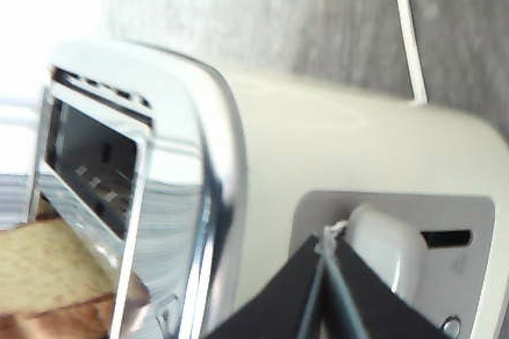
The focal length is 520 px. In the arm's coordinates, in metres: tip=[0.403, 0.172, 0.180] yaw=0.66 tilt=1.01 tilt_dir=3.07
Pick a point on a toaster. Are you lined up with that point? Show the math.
Toaster: pixel (192, 170)
Going straight down, the gripper lands at: (409, 249)
Error right in the picture ≈ -0.042 m
Error up in the picture ≈ 0.022 m
Picture right, in the arm's axes = (cos(yaw), sin(yaw)) = (cos(0.66), sin(0.66)) = (0.790, 0.613)
Picture up, in the arm's axes = (-sin(yaw), cos(yaw)) = (-0.613, 0.790)
Move = error right * picture right + error up * picture up = -0.042 * (0.790, 0.613) + 0.022 * (-0.613, 0.790) = (-0.047, -0.008) m
Target = tip + move = (0.403, 0.172) + (-0.047, -0.008) = (0.356, 0.164) m
Distance to move = sqrt((-0.047)^2 + (-0.008)^2) = 0.048 m
Lined up (within 0.02 m)? 0.048 >= 0.02, so no
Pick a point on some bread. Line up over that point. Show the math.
Bread: pixel (33, 291)
Going straight down, the gripper lands at: (409, 249)
Error right in the picture ≈ -0.143 m
Error up in the picture ≈ -0.016 m
Picture right, in the arm's axes = (cos(yaw), sin(yaw)) = (cos(0.66), sin(0.66)) = (0.790, 0.613)
Picture up, in the arm's axes = (-sin(yaw), cos(yaw)) = (-0.613, 0.790)
Move = error right * picture right + error up * picture up = -0.143 * (0.790, 0.613) + (-0.016) * (-0.613, 0.790) = (-0.103, -0.100) m
Target = tip + move = (0.403, 0.172) + (-0.103, -0.100) = (0.300, 0.072) m
Distance to move = sqrt((-0.103)^2 + (-0.100)^2) = 0.144 m
Lined up before the move (within 0.02 m)? 0.144 >= 0.02, so no
